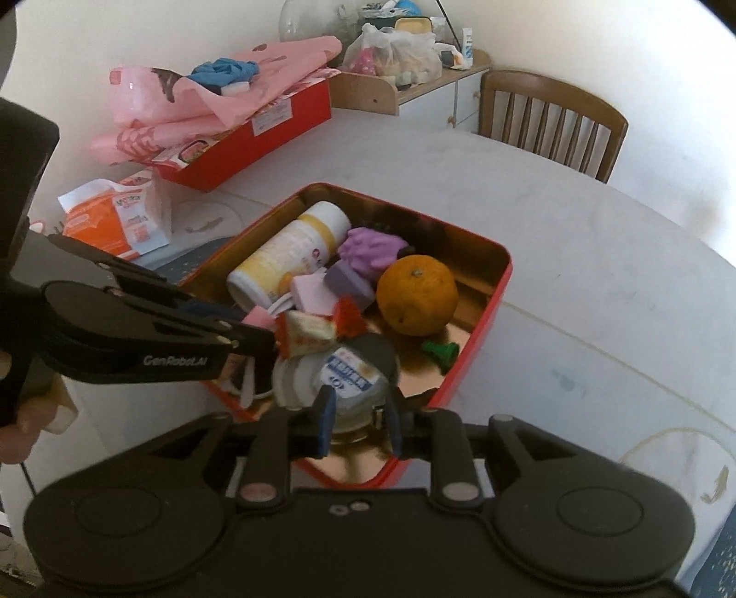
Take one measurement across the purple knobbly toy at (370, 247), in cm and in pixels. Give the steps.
Actual size ≈ 3.5 cm
Opposite edges: (354, 270), (383, 232)
Size in the image = sqrt((383 - 354)^2 + (270 - 232)^2) = 48 px
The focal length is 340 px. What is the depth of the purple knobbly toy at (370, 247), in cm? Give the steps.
Distance = focal length * actual size / size in the image = 340 * 3.5 / 48 = 24.8 cm
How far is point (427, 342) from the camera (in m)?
0.23
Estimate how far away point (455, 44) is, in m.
0.72
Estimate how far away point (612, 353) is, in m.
0.23
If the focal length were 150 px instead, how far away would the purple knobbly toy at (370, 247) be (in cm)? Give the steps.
Distance = focal length * actual size / size in the image = 150 * 3.5 / 48 = 10.9 cm
